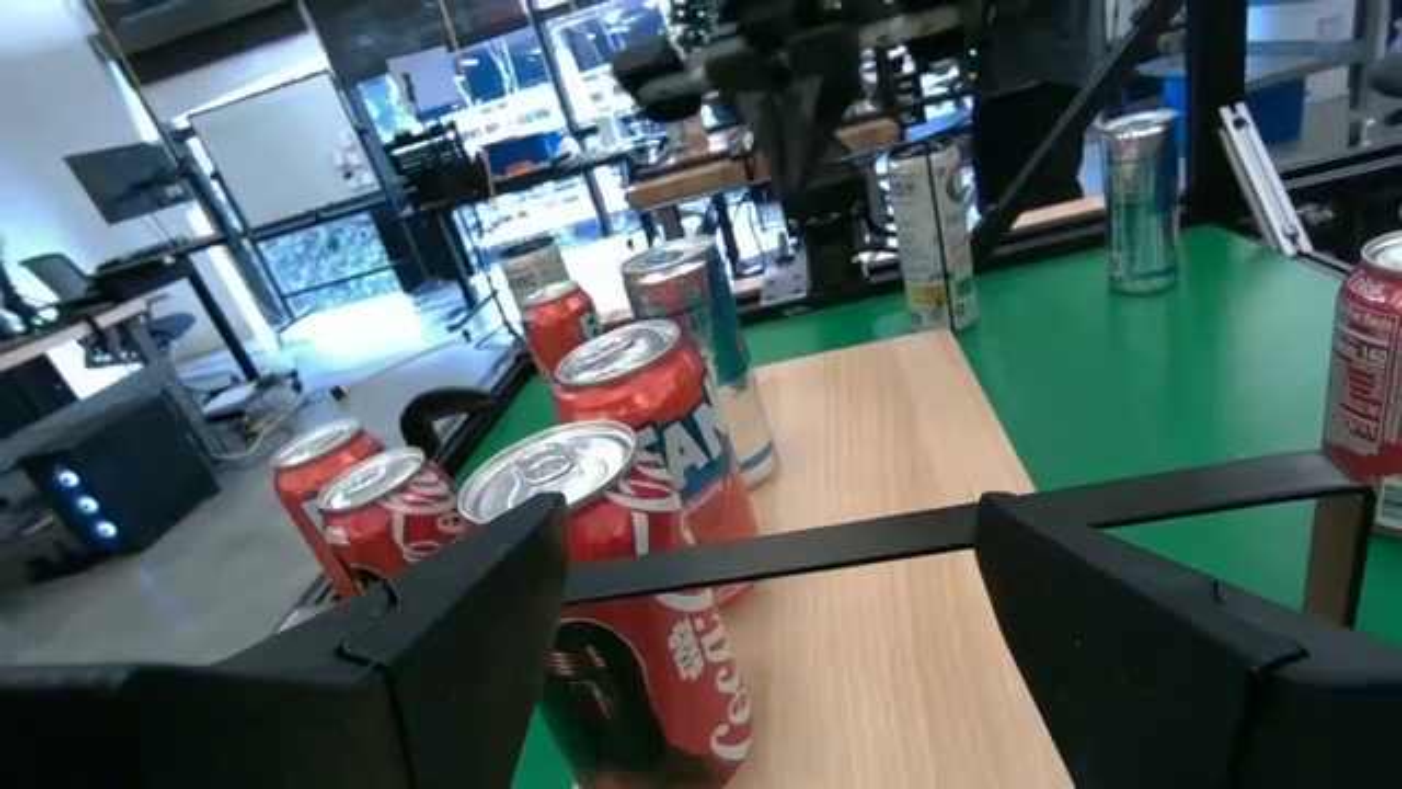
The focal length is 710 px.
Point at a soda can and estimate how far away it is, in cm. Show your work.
Location: (1135, 134)
Edges: (1139, 112), (1139, 292)
Apparent size = 292 - 112 = 180 px
Physical size ~ 14.3 cm
Depth = focal length * physical size / apparent size = 710 * 14.3 / 180 = 56.4 cm
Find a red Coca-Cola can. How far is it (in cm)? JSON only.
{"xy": [645, 702], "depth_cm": 20.7}
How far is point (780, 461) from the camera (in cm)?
41.6
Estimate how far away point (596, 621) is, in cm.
19.3
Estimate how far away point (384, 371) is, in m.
3.92
